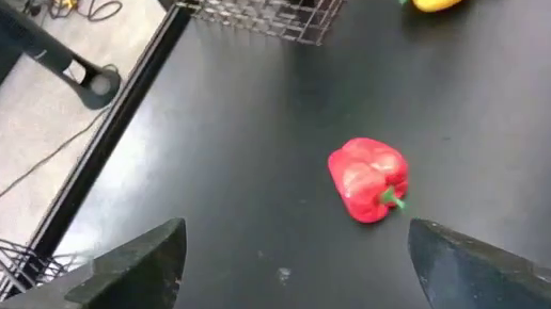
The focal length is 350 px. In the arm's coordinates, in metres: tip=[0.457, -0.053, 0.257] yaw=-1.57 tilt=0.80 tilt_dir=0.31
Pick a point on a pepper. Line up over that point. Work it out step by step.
Pepper: at (367, 164)
Going straight down, the gripper lands at: (360, 292)
Error right in the image ≈ 0.022 m
Error up in the image ≈ 0.107 m
Image right, in the arm's axes = (cos(yaw), sin(yaw)) = (cos(-1.57), sin(-1.57)) = (0.001, -1.000)
Image up, in the arm's axes = (-sin(yaw), cos(yaw)) = (1.000, 0.001)
Move = error right × image right + error up × image up = 0.022 × (0.001, -1.000) + 0.107 × (1.000, 0.001) = (0.107, -0.022) m
Goal = tip + move = (0.457, -0.053) + (0.107, -0.022) = (0.564, -0.075) m
Distance to move = √(0.107² + (-0.022)²) = 0.109 m
Lined up before the move (within 0.02 m)? 0.109 ≥ 0.02, so no
